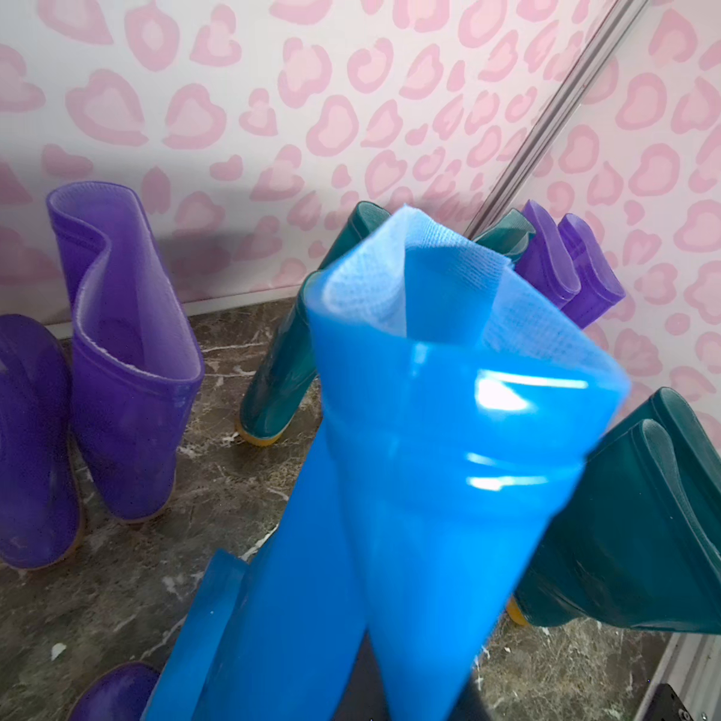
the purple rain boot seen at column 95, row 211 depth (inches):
10
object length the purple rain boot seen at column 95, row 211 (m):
0.27
